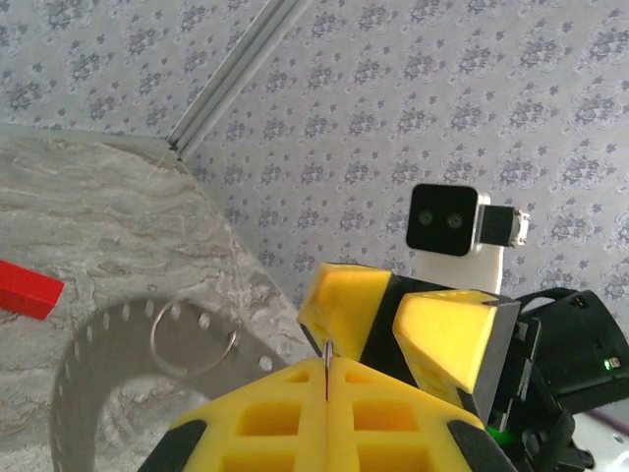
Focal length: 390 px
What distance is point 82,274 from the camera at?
43.6 centimeters
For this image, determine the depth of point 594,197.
56.8 centimeters
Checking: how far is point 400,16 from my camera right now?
62.9 centimeters
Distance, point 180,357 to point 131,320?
7.2 centimeters
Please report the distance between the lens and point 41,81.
50.8 centimeters
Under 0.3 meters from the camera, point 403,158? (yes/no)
No
